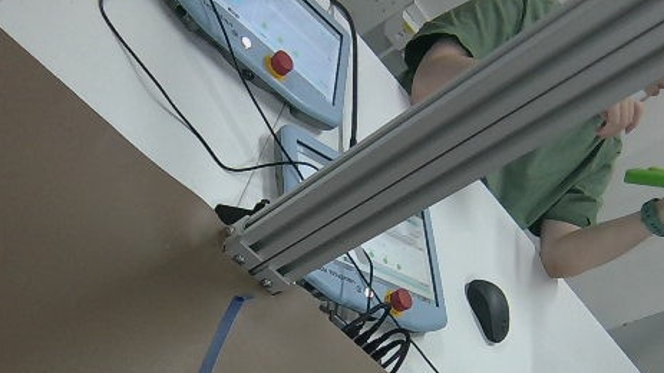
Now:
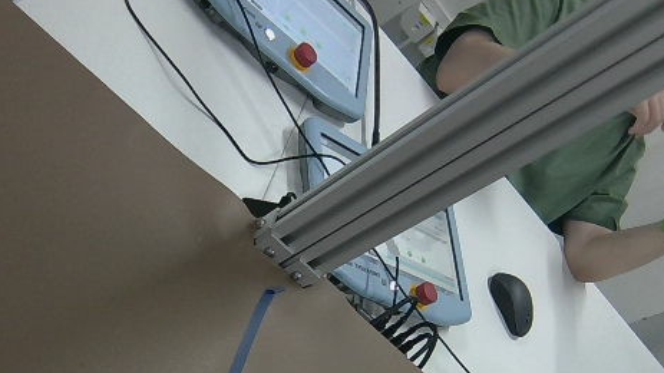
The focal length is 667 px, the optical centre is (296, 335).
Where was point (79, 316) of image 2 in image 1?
[43, 323]
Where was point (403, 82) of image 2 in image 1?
[380, 88]
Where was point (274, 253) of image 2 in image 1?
[243, 260]
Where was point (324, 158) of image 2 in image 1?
[300, 165]
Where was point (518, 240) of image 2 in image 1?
[495, 246]
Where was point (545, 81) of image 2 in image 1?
[503, 93]
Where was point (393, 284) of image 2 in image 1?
[368, 291]
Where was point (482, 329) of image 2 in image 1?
[458, 335]
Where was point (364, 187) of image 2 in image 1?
[330, 196]
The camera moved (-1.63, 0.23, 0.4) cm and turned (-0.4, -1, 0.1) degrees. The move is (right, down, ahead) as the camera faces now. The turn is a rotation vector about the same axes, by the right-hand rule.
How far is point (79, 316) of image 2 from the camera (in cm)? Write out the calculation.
In image 1: (43, 323)
Lens distortion: small
With the camera's turn undone = (43, 323) rotated by (0.4, 1, -0.1) degrees = (56, 319)
Shift in x = 56 − 79 = -23 px
Pixels from centre = 56 − 296 = -240 px
Depth = (focal length × move right − pixels from centre × move ahead) / shift = (667 × (-1.63) − (-240) × 0.4) / (-23) = (-1087.21 − (-96)) / (-23) = -991.21 / (-23) = 43.1 cm
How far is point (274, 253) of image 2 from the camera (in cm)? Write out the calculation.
In image 1: (243, 260)
Lens distortion: small
With the camera's turn undone = (243, 260) rotated by (0.4, 1, -0.1) degrees = (255, 255)
Shift in x = 255 − 274 = -19 px
Pixels from centre = 255 − 296 = -41 px
Depth = (focal length × move right − pixels from centre × move ahead) / shift = (667 × (-1.63) − (-41) × 0.4) / (-19) = (-1087.21 − (-16.4)) / (-19) = -1070.81 / (-19) = 56.4 cm
